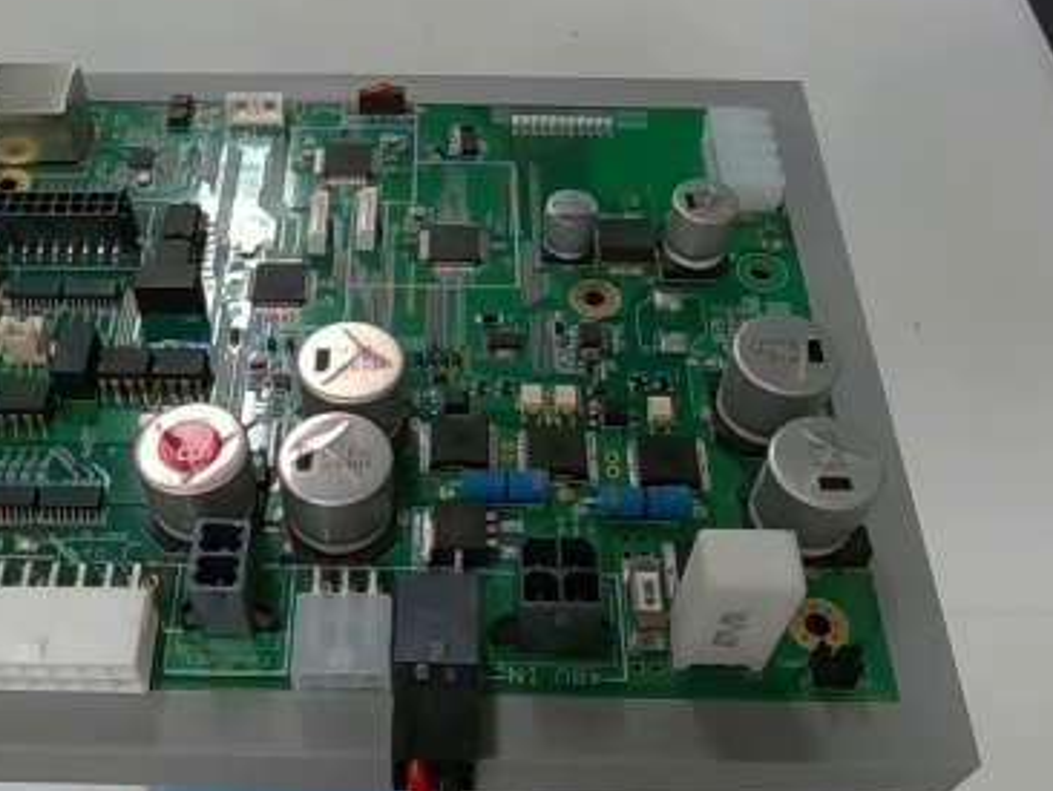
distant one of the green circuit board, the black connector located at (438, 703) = green circuit board
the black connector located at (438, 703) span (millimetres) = 28
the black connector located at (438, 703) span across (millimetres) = 12
